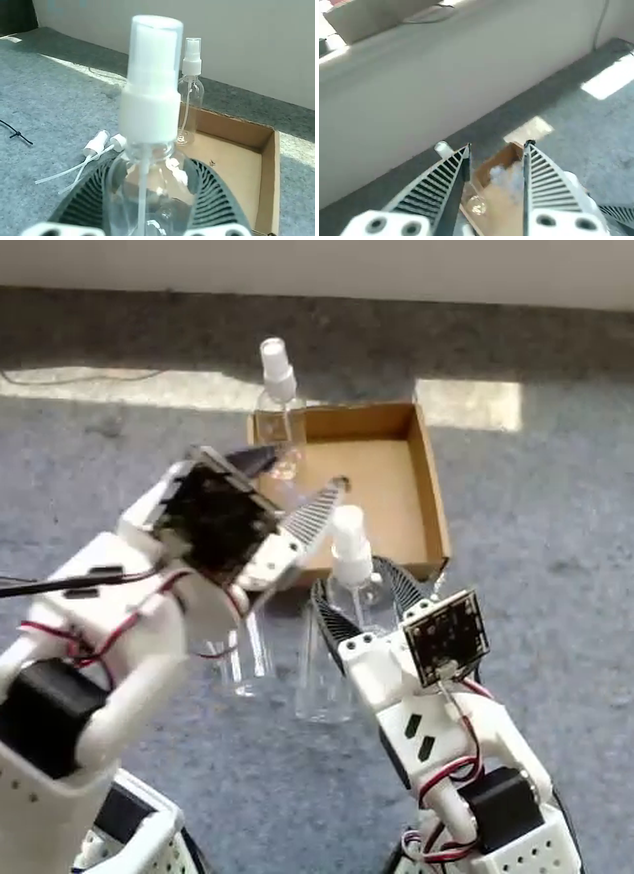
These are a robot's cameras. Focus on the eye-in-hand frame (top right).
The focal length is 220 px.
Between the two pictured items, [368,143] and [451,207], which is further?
[368,143]

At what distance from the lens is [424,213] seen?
86mm

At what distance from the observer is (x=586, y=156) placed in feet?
1.280

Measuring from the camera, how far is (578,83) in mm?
555

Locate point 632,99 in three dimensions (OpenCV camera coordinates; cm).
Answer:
(32.4, -3.8, 46.1)

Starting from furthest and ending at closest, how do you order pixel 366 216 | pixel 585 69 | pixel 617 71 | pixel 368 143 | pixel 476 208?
pixel 585 69
pixel 617 71
pixel 368 143
pixel 476 208
pixel 366 216

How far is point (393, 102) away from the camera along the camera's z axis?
45.2cm

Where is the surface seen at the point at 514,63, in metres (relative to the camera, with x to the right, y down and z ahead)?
(0.097, -0.134, 0.552)

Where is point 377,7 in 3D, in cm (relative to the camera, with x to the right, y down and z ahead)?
(-14.5, -16.3, 32.8)

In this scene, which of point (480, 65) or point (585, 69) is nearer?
point (480, 65)

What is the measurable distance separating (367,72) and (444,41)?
15.6cm

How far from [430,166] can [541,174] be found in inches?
16.35

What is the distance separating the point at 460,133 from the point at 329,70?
0.966 feet

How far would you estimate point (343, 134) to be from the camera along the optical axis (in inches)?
17.14

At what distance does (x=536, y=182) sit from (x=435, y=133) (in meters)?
0.451

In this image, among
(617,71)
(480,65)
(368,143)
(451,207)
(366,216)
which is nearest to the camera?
(366,216)

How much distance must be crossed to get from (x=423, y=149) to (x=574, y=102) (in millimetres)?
367

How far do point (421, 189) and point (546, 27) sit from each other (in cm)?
55.4

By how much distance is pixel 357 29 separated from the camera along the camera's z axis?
0.338 meters

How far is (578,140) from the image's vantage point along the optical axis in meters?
0.422

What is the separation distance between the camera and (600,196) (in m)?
0.333

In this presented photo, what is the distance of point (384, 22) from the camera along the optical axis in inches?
13.65
